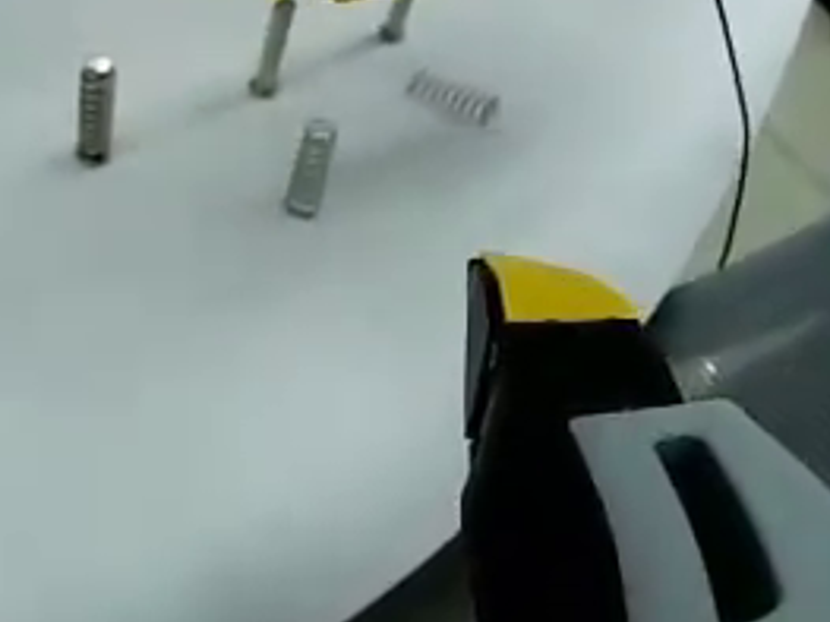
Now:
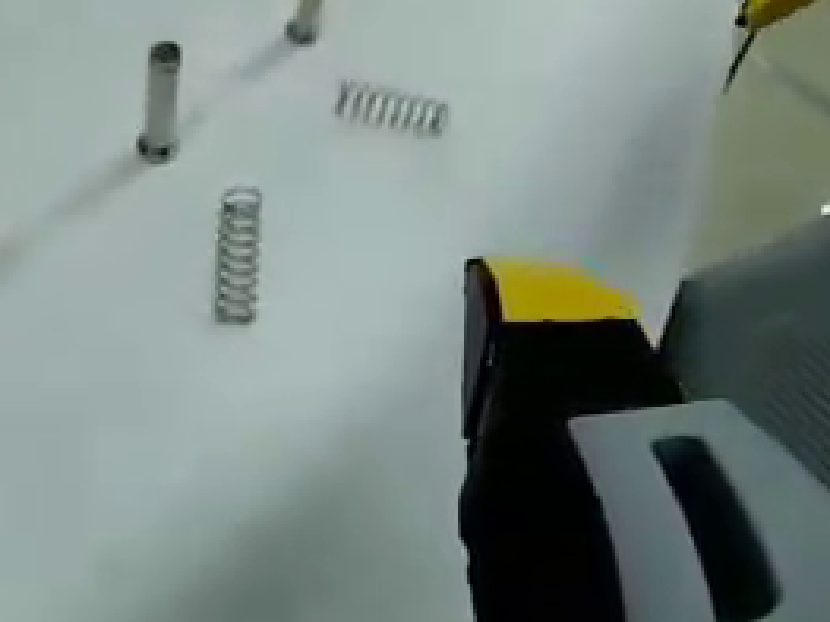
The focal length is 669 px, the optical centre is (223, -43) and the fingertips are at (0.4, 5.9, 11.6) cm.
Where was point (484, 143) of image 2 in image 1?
[526, 135]
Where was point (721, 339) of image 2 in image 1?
[714, 324]
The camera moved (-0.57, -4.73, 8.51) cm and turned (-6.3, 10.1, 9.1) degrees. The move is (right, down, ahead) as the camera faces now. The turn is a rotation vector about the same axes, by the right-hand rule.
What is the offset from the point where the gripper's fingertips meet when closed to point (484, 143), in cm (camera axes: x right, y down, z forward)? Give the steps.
Match in image 1: (526, 135)
Lens distortion: large, but it mostly cancels out here
With the camera's turn undone = (526, 135) rotated by (6.3, -10.1, -9.1) degrees = (406, 13)
Shift in y = 13 - 143 = -130 px
Pixels from centre = 13 - (-43) = 56 px
Depth = (focal length * move down - pixels from centre * move ahead) / shift = (669 * (-4.73) - 56 * 8.51) / (-130) = (-3164.37 - 476.56) / (-130) = -3640.93 / (-130) = 28.0 cm
Right of the camera ≈ 11.9 cm
Down from the camera ≈ 8.5 cm
From the fingertips = (right, down, depth) - fingertips = (11.9, 8.5, 28.0) - (0.4, 5.9, 11.6) = (11.5, 2.6, 16.4) cm
Between the fingers? no
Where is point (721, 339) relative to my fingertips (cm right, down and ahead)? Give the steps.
Match in image 1: (714, 324)
Lens distortion: too large to triangulate
Depth ≈ 18.6 cm
Right of the camera ≈ 20.8 cm
Down from the camera ≈ 16.0 cm
From the fingertips = (right, down, depth) - fingertips = (20.8, 16.0, 18.6) - (0.4, 5.9, 11.6) = (20.4, 10.1, 7.0) cm
Between the fingers? no
